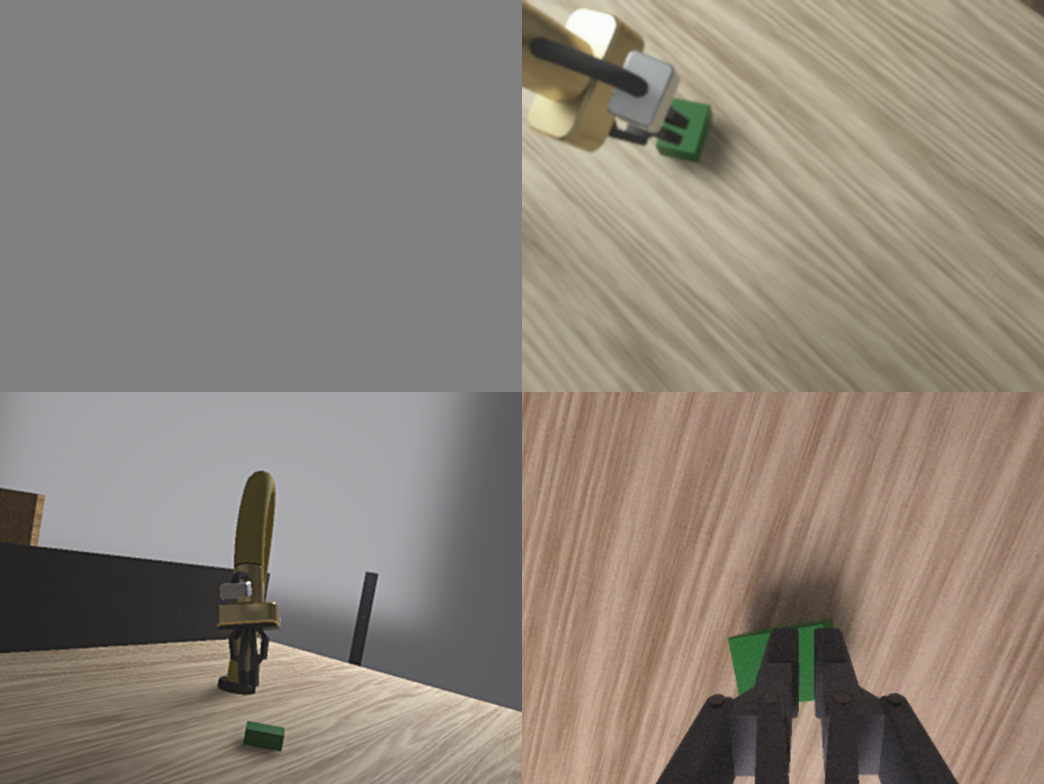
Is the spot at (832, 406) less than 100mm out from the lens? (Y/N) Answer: N
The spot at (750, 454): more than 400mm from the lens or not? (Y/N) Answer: N
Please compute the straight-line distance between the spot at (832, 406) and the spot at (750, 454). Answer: 64mm
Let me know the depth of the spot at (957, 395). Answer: 218mm
